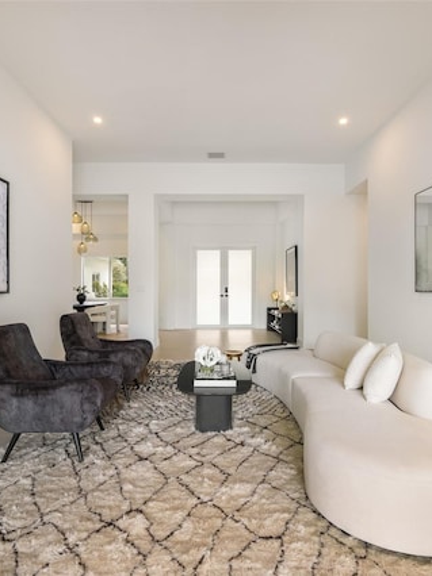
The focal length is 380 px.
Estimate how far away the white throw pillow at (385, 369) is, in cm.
238.1
